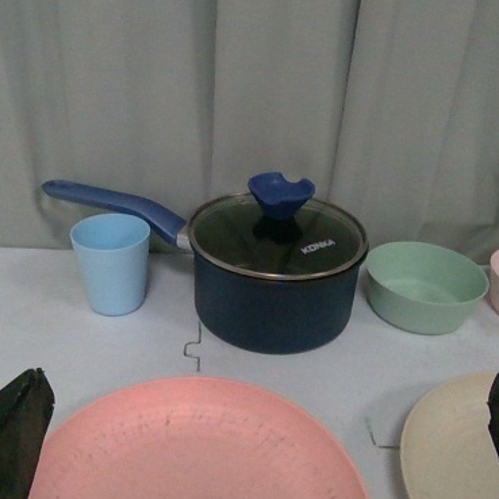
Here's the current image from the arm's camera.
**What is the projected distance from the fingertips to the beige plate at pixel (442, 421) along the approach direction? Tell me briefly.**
22.1 cm along the approach axis.

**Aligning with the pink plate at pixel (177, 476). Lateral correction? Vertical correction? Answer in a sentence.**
Translate 3.0 cm to the left and 25.4 cm down.

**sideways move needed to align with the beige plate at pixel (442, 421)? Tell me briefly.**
17.3 cm to the right, more or less.

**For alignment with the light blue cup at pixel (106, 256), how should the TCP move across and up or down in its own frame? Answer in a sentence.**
Aligning the claw with the light blue cup at pixel (106, 256) in the tool frame takes 10.3 cm to the left and 17.8 cm down.

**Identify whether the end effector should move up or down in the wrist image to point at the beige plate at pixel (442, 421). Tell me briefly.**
Down, toward the beige plate at pixel (442, 421).

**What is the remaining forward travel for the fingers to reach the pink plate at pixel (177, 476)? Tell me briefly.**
Estimated 17.7 cm.

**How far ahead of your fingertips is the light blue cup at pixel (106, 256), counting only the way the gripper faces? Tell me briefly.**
Around 36.0 cm to go.

